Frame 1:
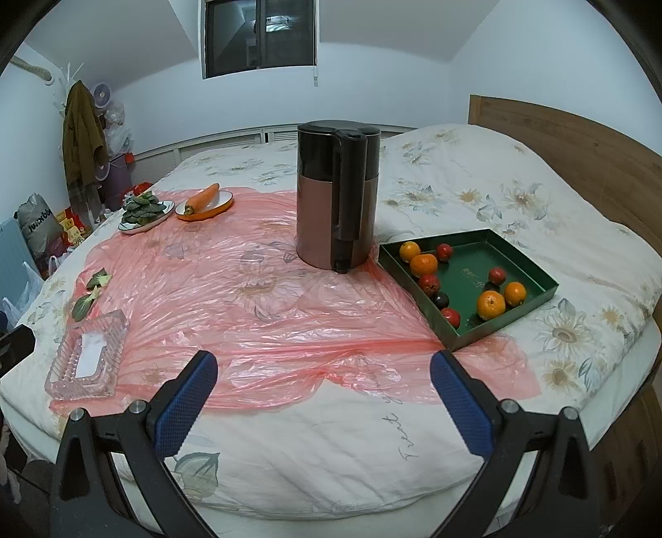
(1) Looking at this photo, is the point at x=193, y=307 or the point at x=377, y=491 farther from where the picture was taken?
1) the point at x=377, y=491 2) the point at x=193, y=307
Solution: 2) the point at x=193, y=307
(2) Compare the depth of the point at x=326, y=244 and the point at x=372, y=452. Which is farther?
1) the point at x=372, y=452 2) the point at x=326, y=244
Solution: 2) the point at x=326, y=244
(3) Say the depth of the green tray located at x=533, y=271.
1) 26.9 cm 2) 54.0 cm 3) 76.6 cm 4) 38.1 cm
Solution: 4) 38.1 cm
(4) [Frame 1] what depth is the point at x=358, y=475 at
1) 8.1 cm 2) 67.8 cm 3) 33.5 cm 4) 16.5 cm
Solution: 4) 16.5 cm
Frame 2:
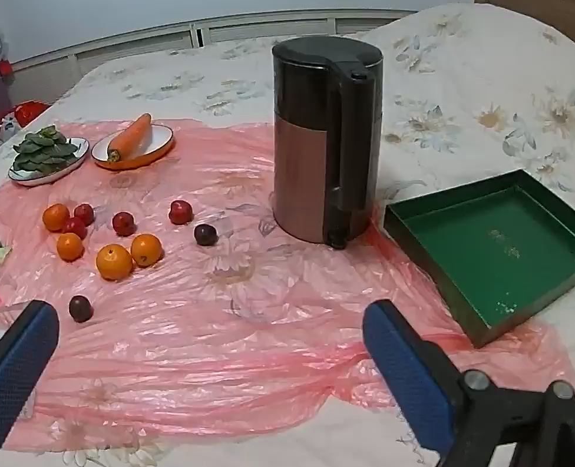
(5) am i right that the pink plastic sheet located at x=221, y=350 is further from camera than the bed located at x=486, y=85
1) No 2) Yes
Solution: 1) No
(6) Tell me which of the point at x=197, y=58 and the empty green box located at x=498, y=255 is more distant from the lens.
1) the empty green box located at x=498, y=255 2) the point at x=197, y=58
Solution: 2) the point at x=197, y=58
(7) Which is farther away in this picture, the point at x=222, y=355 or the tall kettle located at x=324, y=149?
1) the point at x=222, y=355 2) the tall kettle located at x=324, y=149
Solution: 2) the tall kettle located at x=324, y=149
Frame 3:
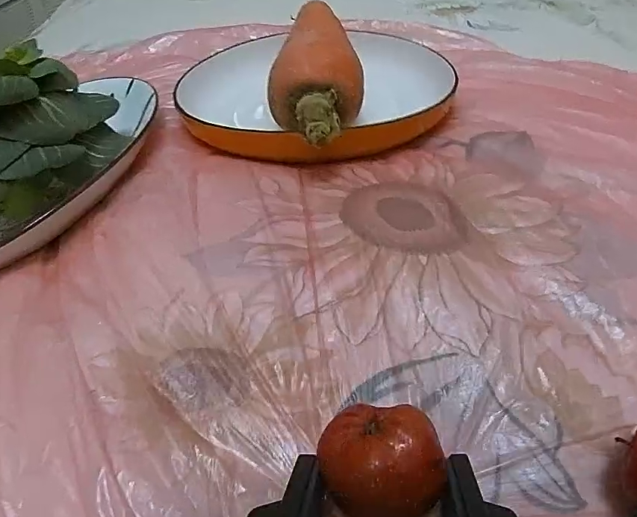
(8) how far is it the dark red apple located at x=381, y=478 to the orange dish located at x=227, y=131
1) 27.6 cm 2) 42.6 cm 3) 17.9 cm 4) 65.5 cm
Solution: 3) 17.9 cm
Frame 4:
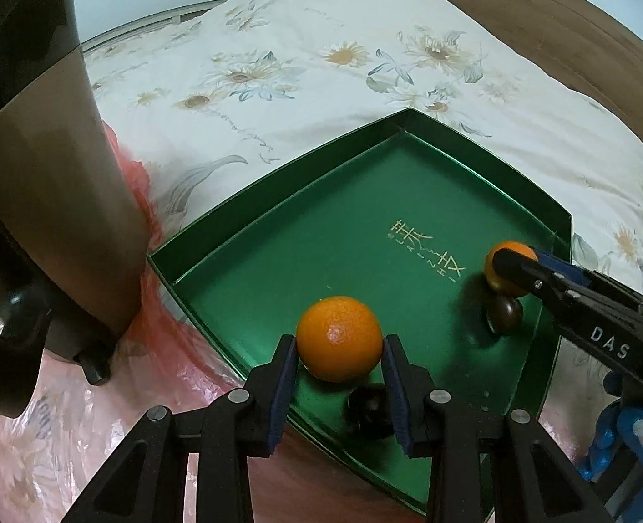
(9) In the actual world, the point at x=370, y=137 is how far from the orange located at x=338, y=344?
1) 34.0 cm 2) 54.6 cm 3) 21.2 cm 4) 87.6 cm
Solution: 3) 21.2 cm
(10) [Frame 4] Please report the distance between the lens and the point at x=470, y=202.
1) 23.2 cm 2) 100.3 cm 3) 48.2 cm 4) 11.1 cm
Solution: 1) 23.2 cm
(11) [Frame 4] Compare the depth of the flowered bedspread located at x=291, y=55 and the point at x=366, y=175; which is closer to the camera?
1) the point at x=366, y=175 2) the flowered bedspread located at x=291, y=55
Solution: 1) the point at x=366, y=175
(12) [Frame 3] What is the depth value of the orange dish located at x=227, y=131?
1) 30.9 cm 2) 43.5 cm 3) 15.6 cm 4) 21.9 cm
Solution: 4) 21.9 cm
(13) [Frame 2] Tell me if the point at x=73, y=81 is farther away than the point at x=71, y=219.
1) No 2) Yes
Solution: 2) Yes
